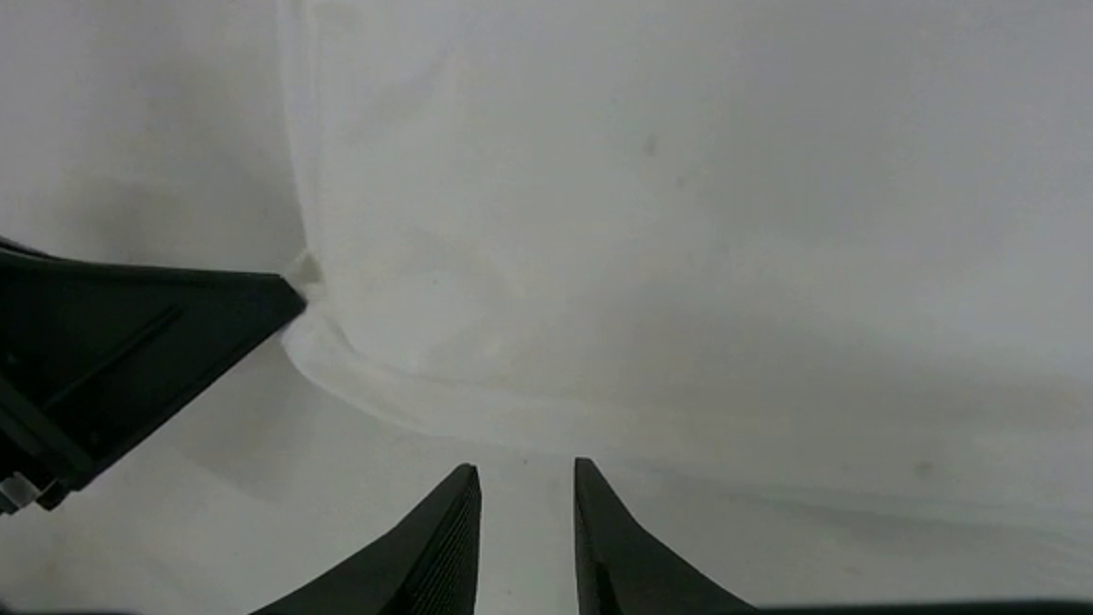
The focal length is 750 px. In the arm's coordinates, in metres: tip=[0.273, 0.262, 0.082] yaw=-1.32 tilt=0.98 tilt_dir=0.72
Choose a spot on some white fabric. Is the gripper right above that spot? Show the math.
White fabric: pixel (777, 202)
Where the gripper would land: (664, 445)
Error right in the picture ≈ 0.032 m
Error up in the picture ≈ 0.061 m
Picture right, in the arm's axes = (cos(yaw), sin(yaw)) = (cos(-1.32), sin(-1.32)) = (0.248, -0.969)
Picture up, in the arm's axes = (-sin(yaw), cos(yaw)) = (0.969, 0.248)
Move = error right × picture right + error up × picture up = 0.032 × (0.248, -0.969) + 0.061 × (0.969, 0.248) = (0.067, -0.016) m
Goal = tip + move = (0.273, 0.262) + (0.067, -0.016) = (0.340, 0.246) m
Distance to move = √(0.067² + (-0.016)²) = 0.069 m
Lined up (within 0.02 m)? 0.069 ≥ 0.02, so no
